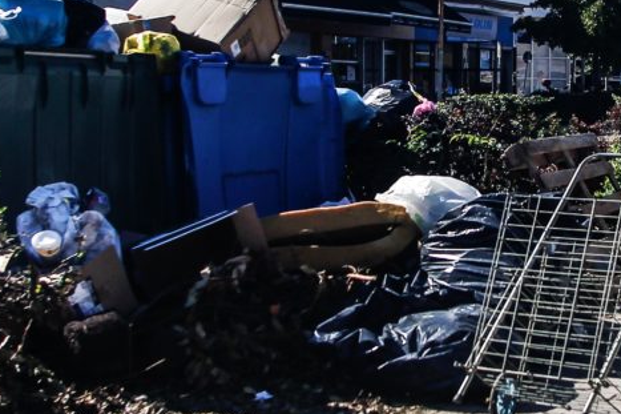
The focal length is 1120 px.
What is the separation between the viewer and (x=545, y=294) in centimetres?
525

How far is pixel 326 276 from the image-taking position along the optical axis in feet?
19.4

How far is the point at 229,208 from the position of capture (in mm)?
7303

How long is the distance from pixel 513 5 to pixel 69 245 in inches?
1493

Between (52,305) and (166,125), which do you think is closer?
(52,305)

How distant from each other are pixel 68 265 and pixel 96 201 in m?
0.96

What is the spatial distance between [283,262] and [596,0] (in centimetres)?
3254

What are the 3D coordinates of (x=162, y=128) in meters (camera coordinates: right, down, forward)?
(-0.92, -0.50, 7.21)

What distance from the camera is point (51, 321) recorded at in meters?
4.93

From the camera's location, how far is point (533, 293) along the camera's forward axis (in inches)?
213

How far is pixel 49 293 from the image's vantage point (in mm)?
4878

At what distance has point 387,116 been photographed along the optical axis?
8717mm

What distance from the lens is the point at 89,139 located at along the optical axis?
22.0ft

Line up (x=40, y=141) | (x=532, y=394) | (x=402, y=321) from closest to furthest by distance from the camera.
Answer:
(x=532, y=394) → (x=402, y=321) → (x=40, y=141)

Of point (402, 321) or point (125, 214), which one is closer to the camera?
point (402, 321)

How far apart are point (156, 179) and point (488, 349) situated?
300 centimetres

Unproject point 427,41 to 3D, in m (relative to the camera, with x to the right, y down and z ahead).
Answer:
(3.60, -5.09, 34.39)

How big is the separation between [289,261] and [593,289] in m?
1.61

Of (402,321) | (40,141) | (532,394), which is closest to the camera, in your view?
(532,394)

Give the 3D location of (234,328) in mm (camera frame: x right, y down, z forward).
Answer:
(-339, 547, 5180)

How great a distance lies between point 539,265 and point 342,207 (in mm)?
1384

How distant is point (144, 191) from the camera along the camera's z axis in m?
7.13

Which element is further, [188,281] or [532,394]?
[188,281]
